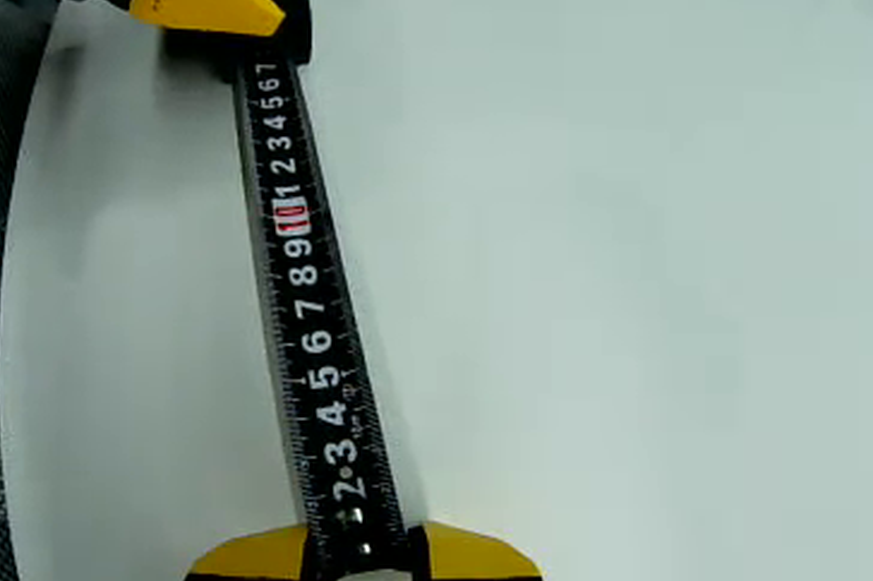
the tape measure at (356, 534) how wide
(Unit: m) roughly 0.022 metres
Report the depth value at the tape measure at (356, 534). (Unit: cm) roughly 10.4 centimetres
